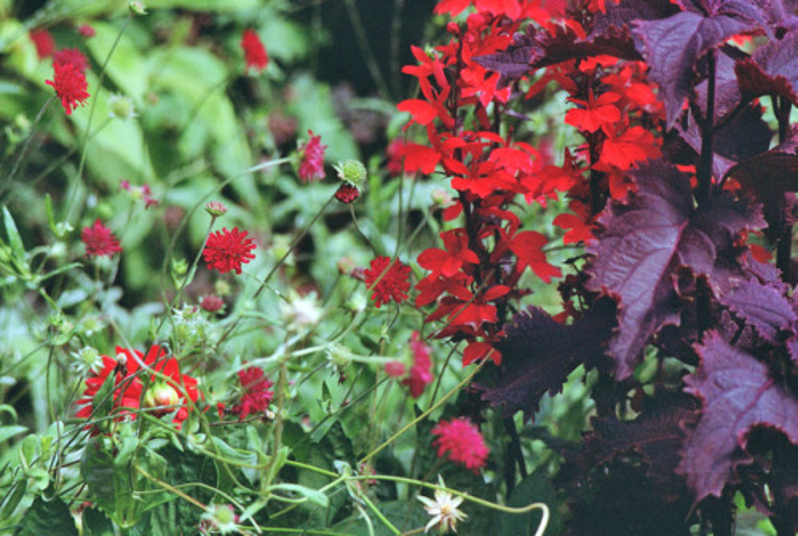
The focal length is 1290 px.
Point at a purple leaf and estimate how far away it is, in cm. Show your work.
Pixel: (658, 252)
Opposite edges: (608, 353), (688, 179)
Apparent span = √((688 - 608)² + (353 - 179)²) = 192 px
Real span ≈ 10.6 cm
Distance from the camera = focal length · real span / apparent span = 1290 · 10.6 / 192 = 71.2 cm
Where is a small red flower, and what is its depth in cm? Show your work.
Pixel: (418, 367)
Opposite edges: (417, 332), (417, 398)
Apparent span = 398 - 332 = 66 px
Real span ≈ 3.3 cm
Distance from the camera = focal length · real span / apparent span = 1290 · 3.3 / 66 = 64.5 cm
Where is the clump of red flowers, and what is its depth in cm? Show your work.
Pixel: (141, 386)
Opposite edges: (83, 391), (195, 385)
Apparent span = √((195 - 83)² + (391 - 385)²) = 112 px
Real span ≈ 6.9 cm
Distance from the camera = focal length · real span / apparent span = 1290 · 6.9 / 112 = 79.5 cm
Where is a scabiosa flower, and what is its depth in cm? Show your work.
Pixel: (460, 442)
Opposite edges: (438, 423), (484, 463)
Apparent span = √((484 - 438)² + (463 - 423)²) = 61 px
Real span ≈ 3.3 cm
Distance from the camera = focal length · real span / apparent span = 1290 · 3.3 / 61 = 69.8 cm
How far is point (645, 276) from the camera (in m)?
0.706
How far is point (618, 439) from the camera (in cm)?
75.5
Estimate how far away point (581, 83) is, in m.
0.780
